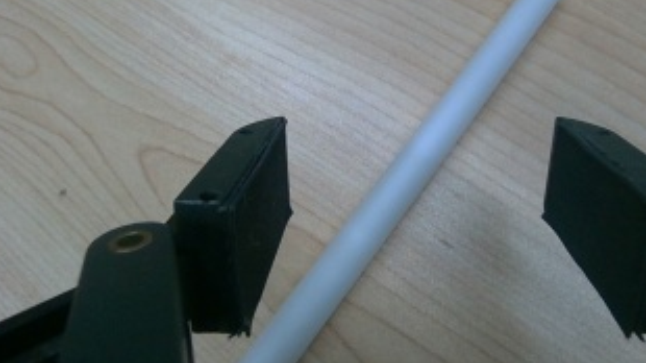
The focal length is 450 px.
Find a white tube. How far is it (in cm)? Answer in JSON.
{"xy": [290, 332], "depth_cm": 11.8}
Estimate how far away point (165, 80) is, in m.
0.155
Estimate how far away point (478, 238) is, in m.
0.133
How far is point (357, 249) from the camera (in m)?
0.125
